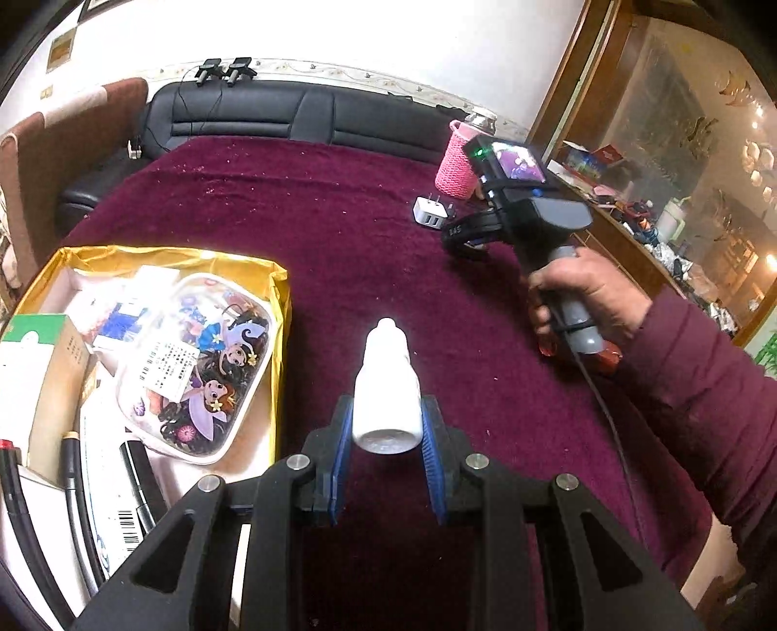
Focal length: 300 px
Input: To get to the yellow box located at 280,311, must the red packet move right or left in the picture?
(A) left
(B) right
Output: A
Input: To bring the small white bottle to the cartoon pouch, is the motion to the right or to the left in the image?
(A) right
(B) left
Output: B
Input: Is the small white bottle less broad than 2 inches?
(A) No
(B) Yes
Output: B
Input: Looking at the red packet, would the yellow box located at 280,311 have to come closer to the camera or go farther from it to end up there?
(A) closer
(B) farther
Output: B
Input: Moving the small white bottle so it sits at the yellow box located at 280,311: farther from the camera, or closer to the camera?
(A) closer
(B) farther
Output: B
Input: Measured from the camera, is the red packet farther or closer than the cartoon pouch?
(A) closer
(B) farther
Output: B
